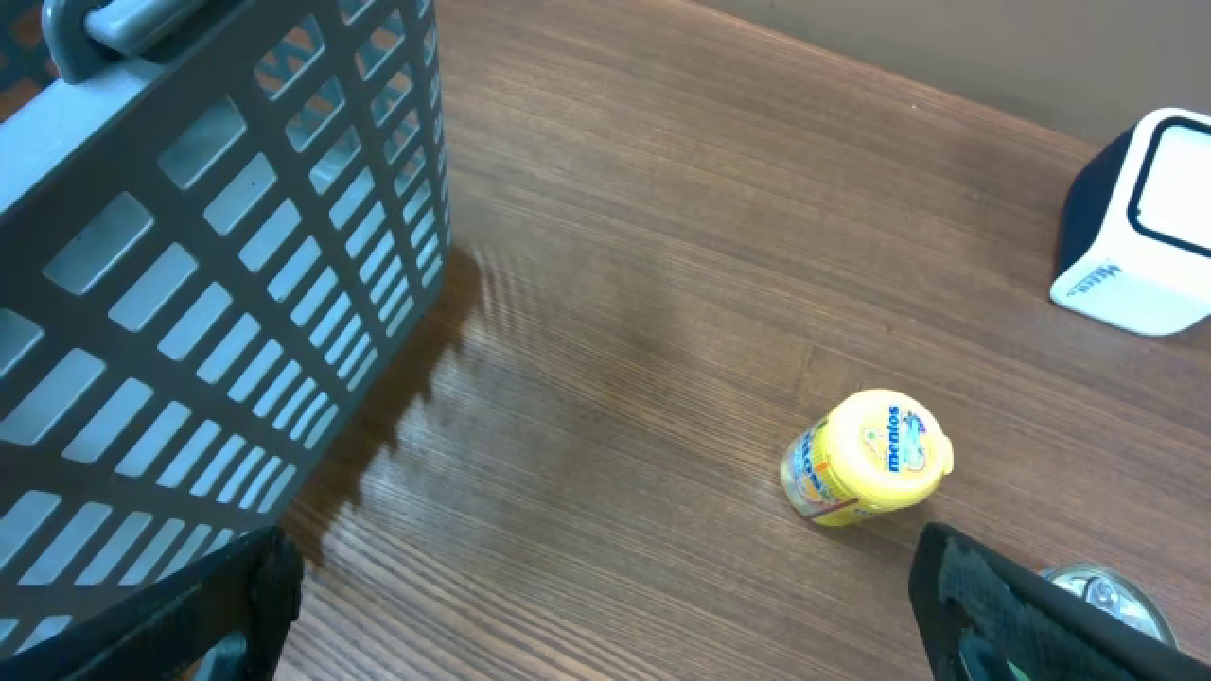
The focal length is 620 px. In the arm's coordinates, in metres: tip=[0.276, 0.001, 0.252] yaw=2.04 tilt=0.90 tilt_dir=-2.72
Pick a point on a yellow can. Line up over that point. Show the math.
Yellow can: pixel (867, 462)
Where the gripper would land: (572, 613)
Offset right in the picture ~ 0.133 m
Offset up in the picture ~ 0.064 m
Picture right, in the arm's axes = (cos(yaw), sin(yaw)) = (cos(2.04), sin(2.04)) = (-0.452, 0.892)
Picture up, in the arm's axes = (-sin(yaw), cos(yaw)) = (-0.892, -0.452)
Move = offset right * picture right + offset up * picture up = 0.133 * (-0.452, 0.892) + 0.064 * (-0.892, -0.452) = (-0.117, 0.090) m
Goal = tip + move = (0.276, 0.001) + (-0.117, 0.090) = (0.159, 0.091) m
Length of the move = sqrt((-0.117)**2 + 0.090**2) = 0.148 m
Lined up already (within 0.02 m)? 0.148 >= 0.02, so no
